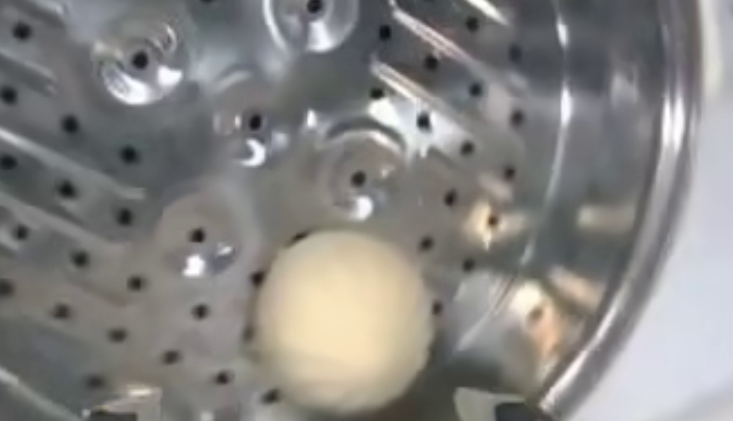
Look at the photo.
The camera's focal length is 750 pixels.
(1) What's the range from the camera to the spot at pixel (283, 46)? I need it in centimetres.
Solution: Approximately 29.2 cm.
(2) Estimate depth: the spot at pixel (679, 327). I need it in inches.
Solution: About 23.2 in.
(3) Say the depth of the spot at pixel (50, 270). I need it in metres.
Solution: The depth is 0.276 m.
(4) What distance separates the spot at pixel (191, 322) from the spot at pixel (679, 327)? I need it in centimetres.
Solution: About 42.6 cm apart.
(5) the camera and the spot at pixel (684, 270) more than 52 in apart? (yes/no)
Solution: No.
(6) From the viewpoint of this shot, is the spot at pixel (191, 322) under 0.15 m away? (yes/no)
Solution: No.
